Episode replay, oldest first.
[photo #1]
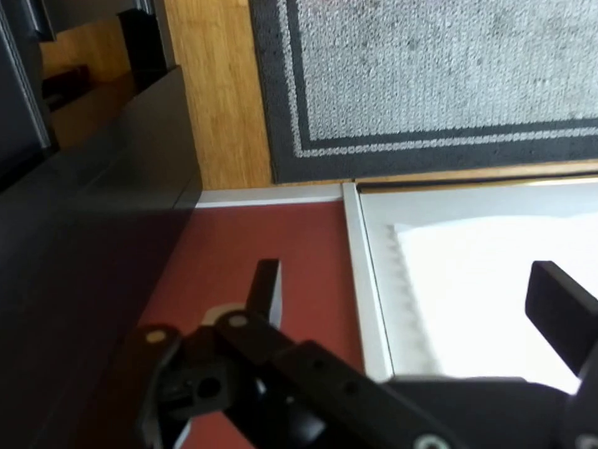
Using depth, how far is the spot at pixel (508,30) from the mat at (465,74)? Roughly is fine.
0.14 m

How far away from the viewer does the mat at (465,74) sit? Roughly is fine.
1.20 m

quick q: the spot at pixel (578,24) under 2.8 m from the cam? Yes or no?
Yes

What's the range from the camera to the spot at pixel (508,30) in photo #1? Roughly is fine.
1.14 m

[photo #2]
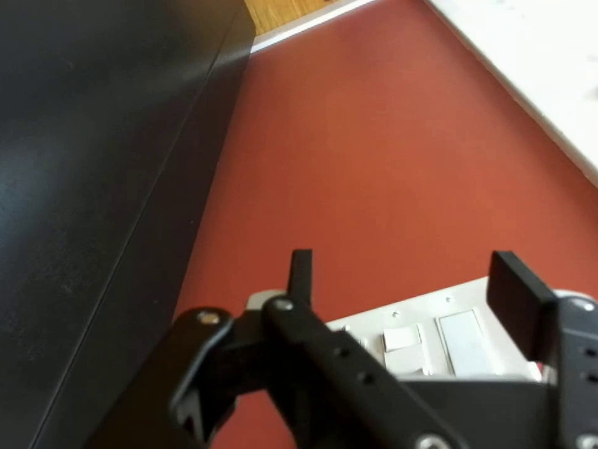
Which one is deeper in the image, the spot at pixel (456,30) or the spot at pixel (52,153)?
The spot at pixel (456,30)

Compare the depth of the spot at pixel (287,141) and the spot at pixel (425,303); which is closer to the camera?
The spot at pixel (425,303)

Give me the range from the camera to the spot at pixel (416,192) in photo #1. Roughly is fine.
1.36 m

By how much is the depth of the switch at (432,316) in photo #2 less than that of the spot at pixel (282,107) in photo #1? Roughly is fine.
0.94 m

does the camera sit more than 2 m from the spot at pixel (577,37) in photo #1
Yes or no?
No

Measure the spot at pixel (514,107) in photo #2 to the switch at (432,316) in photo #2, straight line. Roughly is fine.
0.33 m

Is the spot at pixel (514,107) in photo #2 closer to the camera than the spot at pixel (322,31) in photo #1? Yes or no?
Yes

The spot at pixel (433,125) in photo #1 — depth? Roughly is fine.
1.28 m

